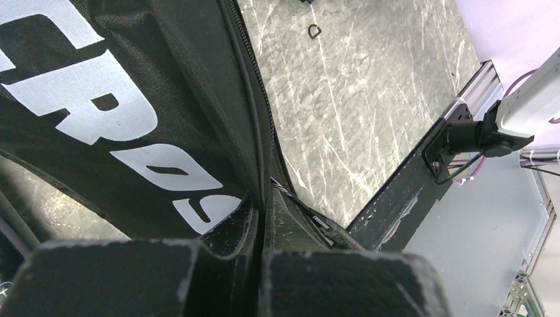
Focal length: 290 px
I'm wondering how far the spot at pixel (307, 158) is from the spot at pixel (65, 203). [cm]
30.4
depth from camera for the spot at pixel (65, 203)
[cm]
28.9
How far into the scene is the spot at pixel (466, 170), counting from the camera in cm?
63.0
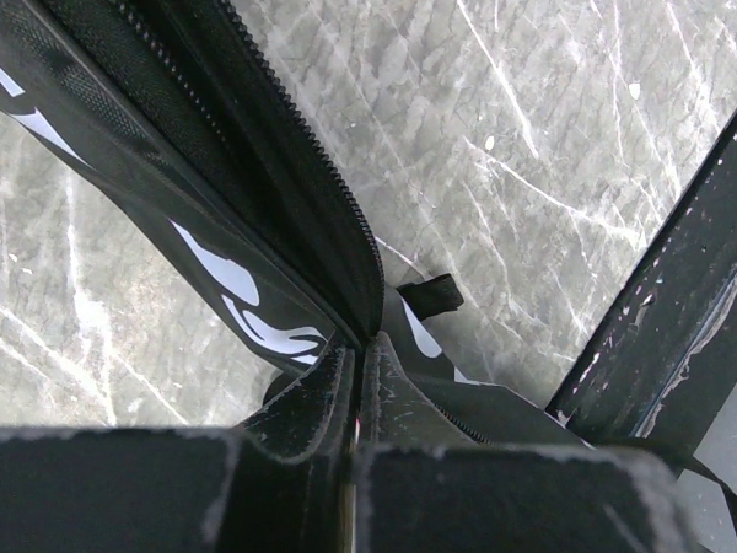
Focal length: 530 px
I'm wondering how far the spot at pixel (388, 263) is from the spot at pixel (690, 181). [cm]
22.3
depth from camera for the spot at pixel (690, 181)
[cm]
35.3
How far into the scene is the spot at pixel (593, 223), counting from the camera in cm?
33.3
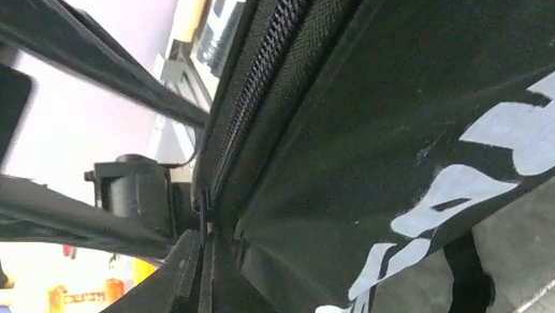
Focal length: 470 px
I'm wondering how far the spot at pixel (435, 112) is from the spot at pixel (98, 71). [cm]
10.3
depth from camera for the spot at pixel (110, 31)
[cm]
62.8
How far into the scene is the spot at pixel (98, 71), counting from the camera in cm?
12.3
